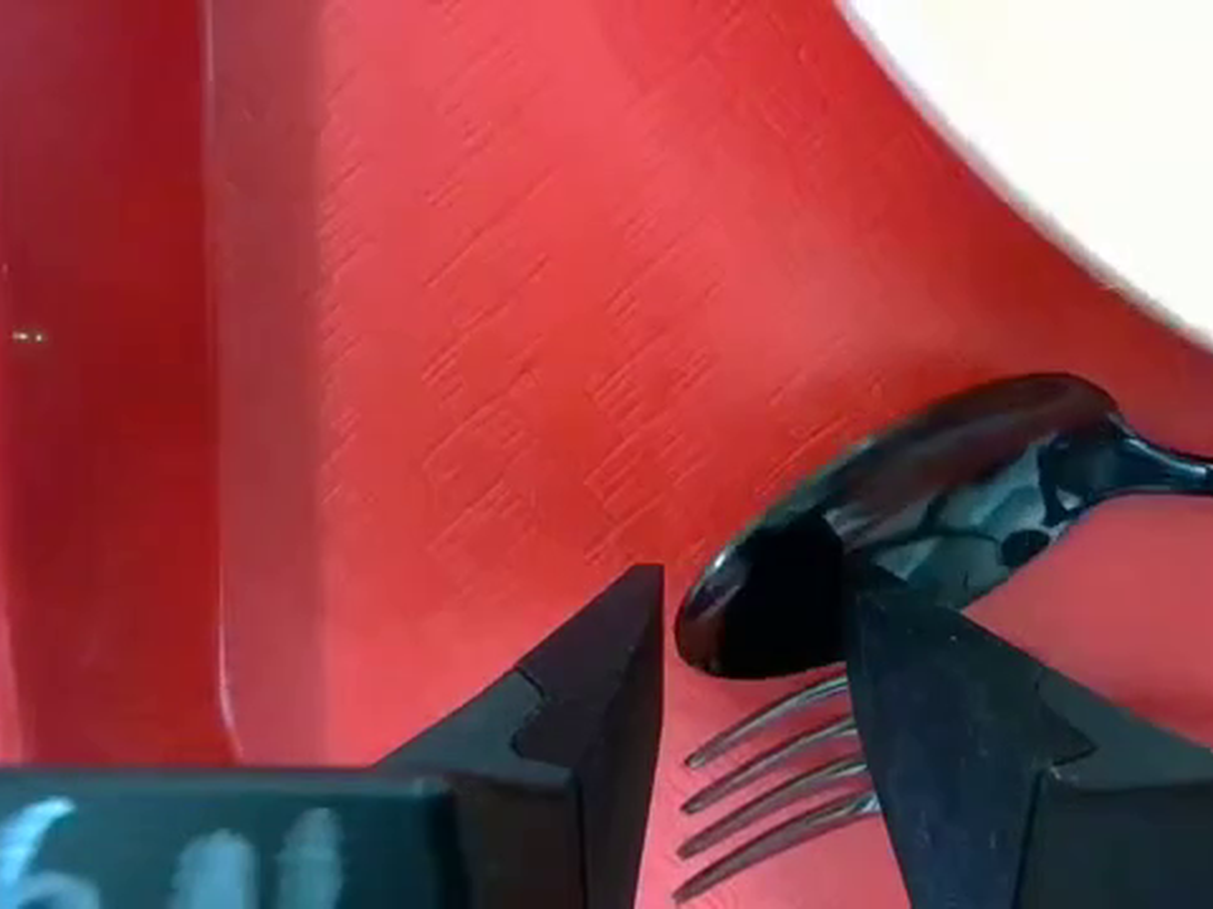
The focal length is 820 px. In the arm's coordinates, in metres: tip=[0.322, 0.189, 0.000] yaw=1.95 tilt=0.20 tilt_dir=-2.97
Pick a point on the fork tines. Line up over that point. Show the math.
Fork tines: at (756, 768)
Where the gripper would land: (765, 603)
Offset right in the image ≈ -0.001 m
Offset up in the image ≈ -0.025 m
Image right, in the arm's axes = (cos(yaw), sin(yaw)) = (cos(1.95), sin(1.95)) = (-0.370, 0.929)
Image up, in the arm's axes = (-sin(yaw), cos(yaw)) = (-0.929, -0.370)
Move = offset right × image right + offset up × image up = -0.001 × (-0.370, 0.929) + (-0.025) × (-0.929, -0.370) = (0.024, 0.008) m
Goal = tip + move = (0.322, 0.189) + (0.024, 0.008) = (0.346, 0.197) m
Length of the move = √(0.024² + 0.008²) = 0.025 m
Lined up before the move (within 0.02 m)? 0.025 ≥ 0.02, so no
